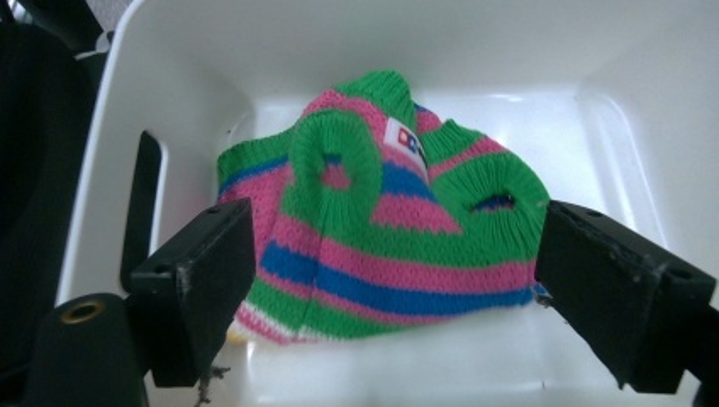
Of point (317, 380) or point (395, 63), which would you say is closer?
point (317, 380)

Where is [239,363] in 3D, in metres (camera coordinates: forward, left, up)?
(0.197, 0.064, -0.086)

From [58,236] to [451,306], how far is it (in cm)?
23.0

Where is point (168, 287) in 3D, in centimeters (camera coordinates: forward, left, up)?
(6.3, 3.3, -1.4)

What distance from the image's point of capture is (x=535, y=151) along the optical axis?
0.756ft

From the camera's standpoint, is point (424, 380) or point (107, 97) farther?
point (424, 380)

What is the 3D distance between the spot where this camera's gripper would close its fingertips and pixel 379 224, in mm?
59

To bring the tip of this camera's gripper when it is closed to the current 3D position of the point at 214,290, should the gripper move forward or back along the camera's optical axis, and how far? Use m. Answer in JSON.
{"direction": "back", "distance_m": 0.038}

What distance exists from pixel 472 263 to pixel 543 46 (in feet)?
0.447

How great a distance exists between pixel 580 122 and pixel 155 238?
253 mm

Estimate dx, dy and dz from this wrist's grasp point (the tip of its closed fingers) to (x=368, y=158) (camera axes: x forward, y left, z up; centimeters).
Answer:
(6.4, 0.4, 2.8)

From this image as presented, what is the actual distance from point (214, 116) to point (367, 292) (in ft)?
0.432

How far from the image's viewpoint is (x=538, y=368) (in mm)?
193

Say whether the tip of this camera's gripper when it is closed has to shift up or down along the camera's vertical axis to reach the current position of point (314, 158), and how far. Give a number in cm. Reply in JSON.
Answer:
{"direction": "up", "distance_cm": 3.0}

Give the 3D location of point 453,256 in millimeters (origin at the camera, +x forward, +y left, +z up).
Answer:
(165, -42, -24)

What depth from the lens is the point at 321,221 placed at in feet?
0.612

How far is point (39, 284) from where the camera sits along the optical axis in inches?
8.25

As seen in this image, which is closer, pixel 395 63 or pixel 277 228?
pixel 277 228

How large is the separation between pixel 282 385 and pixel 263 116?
6.32 inches

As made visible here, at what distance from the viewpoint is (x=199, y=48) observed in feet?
0.604

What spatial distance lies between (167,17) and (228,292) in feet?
0.469

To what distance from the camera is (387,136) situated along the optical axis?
0.174 metres

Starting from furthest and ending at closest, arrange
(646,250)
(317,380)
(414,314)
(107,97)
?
1. (317,380)
2. (414,314)
3. (107,97)
4. (646,250)

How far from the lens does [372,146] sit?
6.91 inches

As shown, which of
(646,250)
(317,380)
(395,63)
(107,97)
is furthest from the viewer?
(395,63)

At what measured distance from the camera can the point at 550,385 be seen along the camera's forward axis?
0.189 meters

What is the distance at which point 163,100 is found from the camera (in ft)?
0.553
